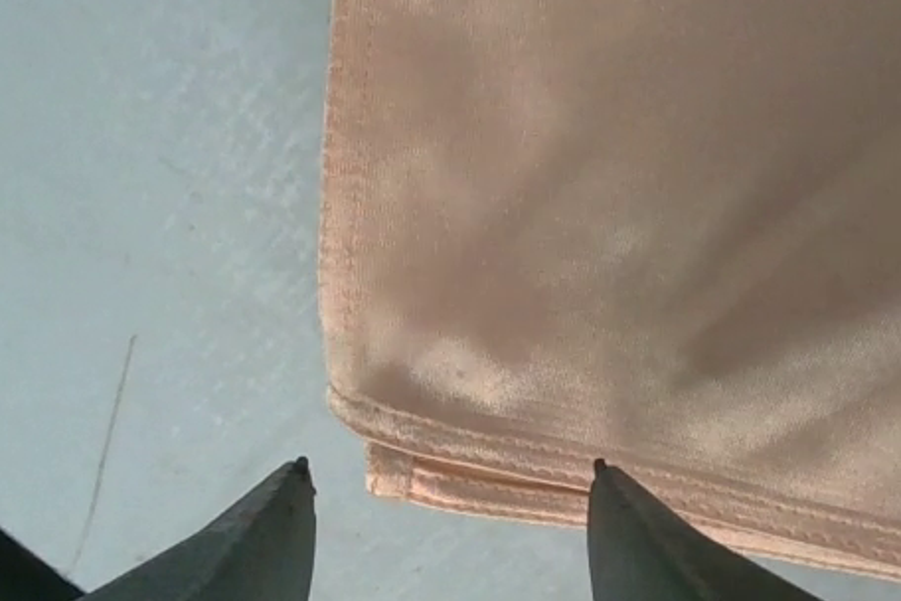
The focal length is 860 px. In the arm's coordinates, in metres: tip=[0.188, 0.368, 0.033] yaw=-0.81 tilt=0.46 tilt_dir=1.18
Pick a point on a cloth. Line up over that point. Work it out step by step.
Cloth: at (809, 180)
Going straight down, the gripper lands at: (471, 417)
Offset right in the image ≈ 0.055 m
Offset up in the image ≈ 0.049 m
Image right, in the arm's axes = (cos(yaw), sin(yaw)) = (cos(-0.81), sin(-0.81)) = (0.689, -0.724)
Image up, in the arm's axes = (-sin(yaw), cos(yaw)) = (0.724, 0.689)
Move = offset right · image right + offset up · image up = 0.055 · (0.689, -0.724) + 0.049 · (0.724, 0.689) = (0.073, -0.006) m
Target = tip + move = (0.188, 0.368) + (0.073, -0.006) = (0.261, 0.362) m
Length of the move = √(0.073² + (-0.006)²) = 0.073 m
Lined up before moving (within 0.02 m)? 0.073 ≥ 0.02, so no
